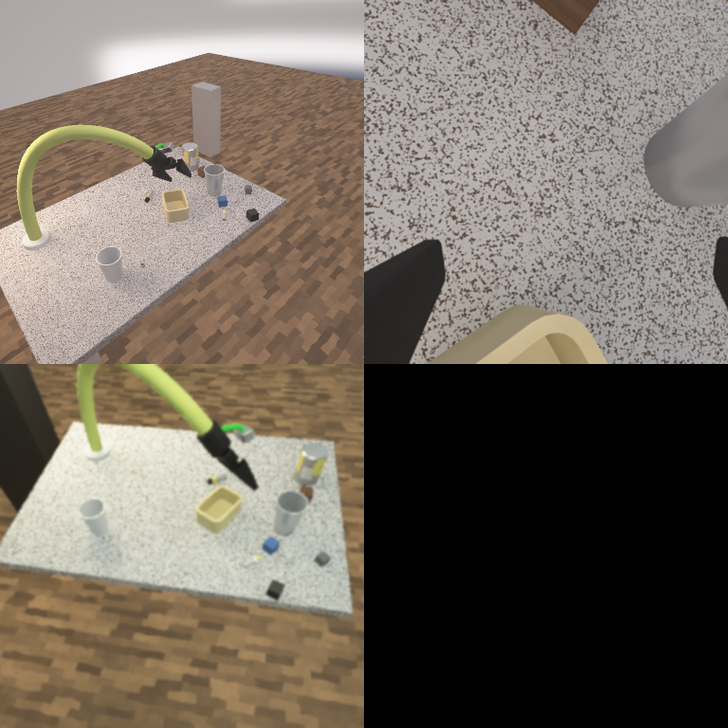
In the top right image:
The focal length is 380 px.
Question: Compute the norm of the vector from pixel 461,308 to pixel 461,342. (Unit: cm) Leave out the unit.
Answer: 1.6

Question: Compute the norm of the vector from pixel 663,101 to pixel 593,70. (Unit: cm) Leave out the unit.
Answer: 5.5

Question: Compute the norm of the vector from pixel 463,63 to pixel 393,174. (Unit: cm) Leave out the unit.
Answer: 7.4

Question: What is the depth value of pixel 461,308? (Unit: cm) Leave out the unit.
Answer: 18.9

Question: Does pixel 463,63 appear closer to the camera than pixel 663,101 in this picture?
Answer: Yes

Question: Depth of pixel 393,174 from the viewer? (Unit: cm) Leave out the unit.
Answer: 19.3

